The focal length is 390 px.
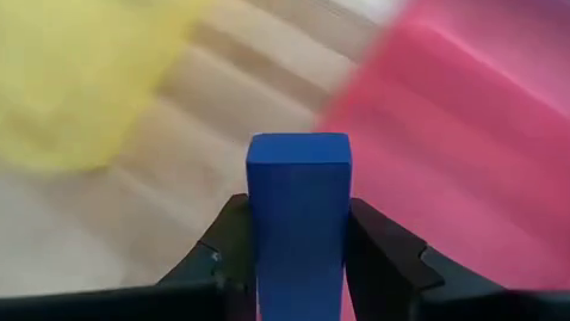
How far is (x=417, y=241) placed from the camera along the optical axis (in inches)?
3.16

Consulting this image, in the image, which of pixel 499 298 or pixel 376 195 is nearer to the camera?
pixel 499 298

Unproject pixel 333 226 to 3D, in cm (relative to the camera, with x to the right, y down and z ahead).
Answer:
(1.1, 1.6, 9.4)

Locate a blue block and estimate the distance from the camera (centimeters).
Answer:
(297, 235), 9.5 centimeters

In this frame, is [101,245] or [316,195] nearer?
[316,195]

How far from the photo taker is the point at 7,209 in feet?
0.751

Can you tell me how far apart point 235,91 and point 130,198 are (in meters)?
0.092

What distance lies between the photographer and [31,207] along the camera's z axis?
23.0 centimetres

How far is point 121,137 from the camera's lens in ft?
0.779

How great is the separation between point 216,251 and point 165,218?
171 millimetres

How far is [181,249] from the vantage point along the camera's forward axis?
0.758ft

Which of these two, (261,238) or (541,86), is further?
(541,86)

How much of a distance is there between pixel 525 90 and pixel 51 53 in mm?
306

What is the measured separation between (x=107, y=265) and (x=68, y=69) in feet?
0.408

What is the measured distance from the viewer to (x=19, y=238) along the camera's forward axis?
22.7 cm

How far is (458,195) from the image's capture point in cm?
24.1

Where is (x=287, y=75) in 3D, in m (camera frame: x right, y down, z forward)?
(0.002, -0.054, 0.249)

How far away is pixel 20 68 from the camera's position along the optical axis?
0.794ft
